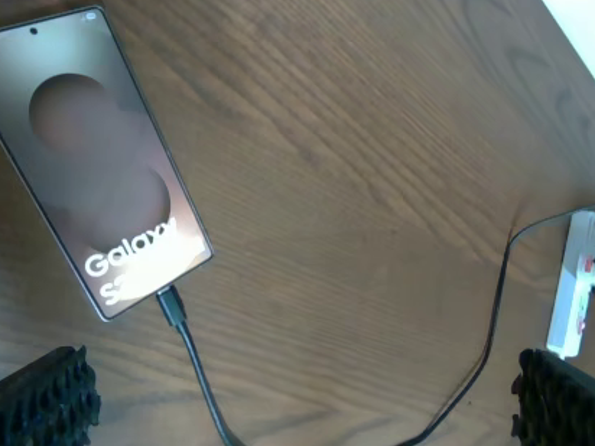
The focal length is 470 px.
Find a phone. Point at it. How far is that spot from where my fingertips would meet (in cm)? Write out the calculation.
Where the fingertips would meet: at (310, 376), depth ≈ 9.5 cm
Phone: at (42, 67), depth ≈ 23.9 cm
Forward = object depth - fingertip depth = 23.9 - 9.5 = 14.4 cm
Right of the fingertips ≈ -13.9 cm
Down from the fingertips ≈ -10.7 cm
Distance = √(forward² + right² + down²) = √(14.4² + (-13.9)² + (-10.7)²) = 22.7 cm
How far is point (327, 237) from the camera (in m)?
0.382
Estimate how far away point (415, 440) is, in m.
0.471
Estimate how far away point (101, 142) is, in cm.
26.0
